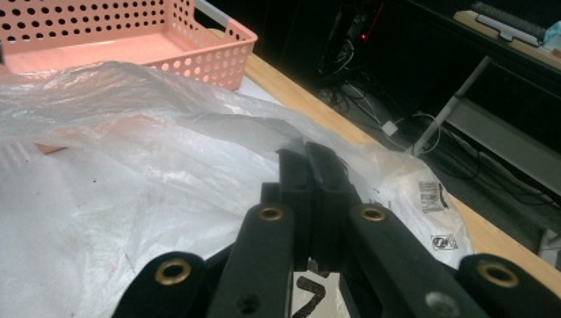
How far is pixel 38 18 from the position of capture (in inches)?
14.83

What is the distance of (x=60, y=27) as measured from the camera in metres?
0.400

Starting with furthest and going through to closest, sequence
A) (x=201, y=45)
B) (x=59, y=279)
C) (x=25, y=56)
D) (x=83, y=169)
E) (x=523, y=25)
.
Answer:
(x=523, y=25) > (x=201, y=45) > (x=25, y=56) > (x=83, y=169) > (x=59, y=279)

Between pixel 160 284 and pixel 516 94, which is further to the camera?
pixel 516 94

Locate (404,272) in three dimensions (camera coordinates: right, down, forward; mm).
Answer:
(22, 21, 53)

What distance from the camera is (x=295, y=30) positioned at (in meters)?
1.340

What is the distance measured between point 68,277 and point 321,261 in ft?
0.756

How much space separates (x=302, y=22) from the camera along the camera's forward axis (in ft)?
4.361

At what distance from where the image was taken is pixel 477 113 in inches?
55.57

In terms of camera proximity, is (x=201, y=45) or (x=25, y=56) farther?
(x=201, y=45)

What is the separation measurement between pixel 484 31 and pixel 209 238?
1033 millimetres

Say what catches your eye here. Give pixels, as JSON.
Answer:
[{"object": "bag", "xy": [129, 173]}]

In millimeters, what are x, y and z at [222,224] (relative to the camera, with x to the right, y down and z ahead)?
(-56, 63, 284)

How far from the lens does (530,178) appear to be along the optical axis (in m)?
1.438

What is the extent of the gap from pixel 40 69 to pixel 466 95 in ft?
5.217

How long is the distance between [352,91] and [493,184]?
98.9 cm

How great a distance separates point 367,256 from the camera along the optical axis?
6.1cm

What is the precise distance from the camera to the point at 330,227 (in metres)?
0.078
